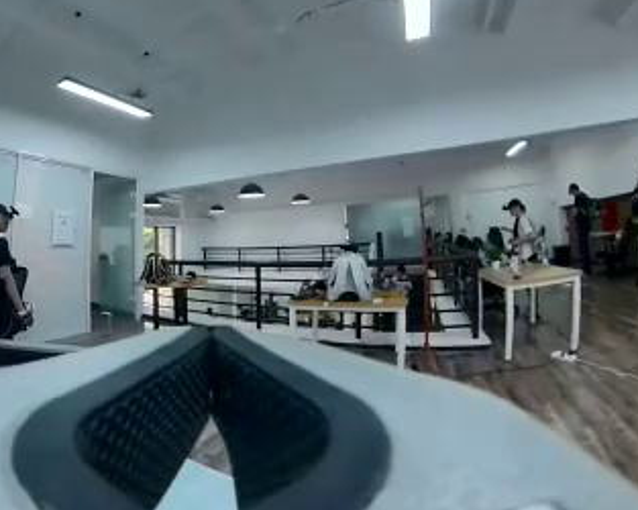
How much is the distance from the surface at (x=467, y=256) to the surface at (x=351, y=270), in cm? approximately 176.1 cm
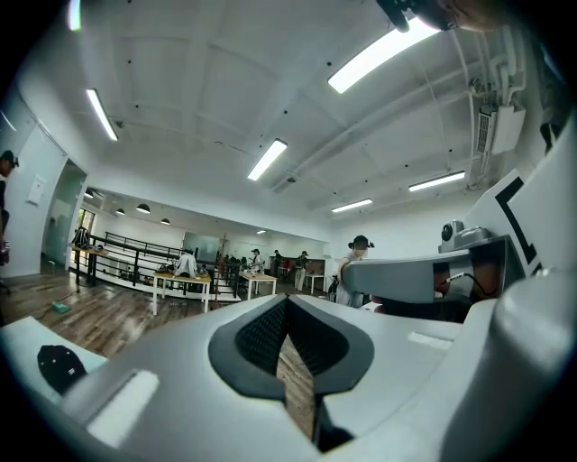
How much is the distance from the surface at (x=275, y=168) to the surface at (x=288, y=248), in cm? approximately 432.2 cm
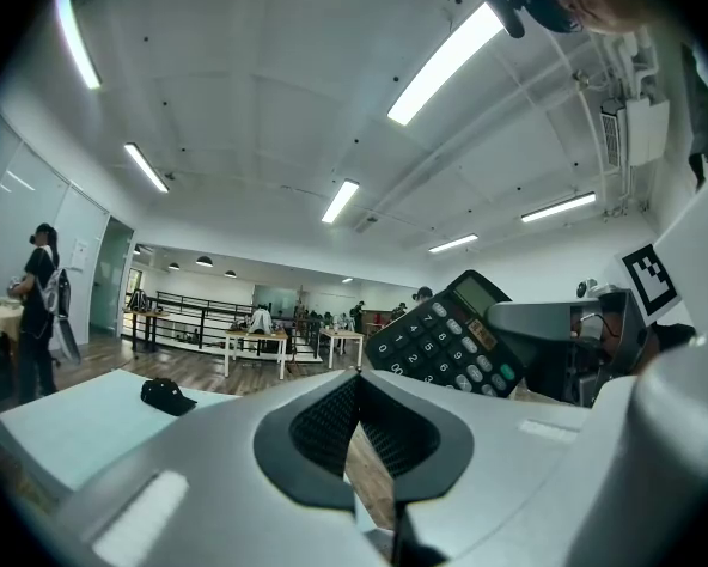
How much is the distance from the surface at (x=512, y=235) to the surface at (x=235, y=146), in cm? approximately 576.3 cm
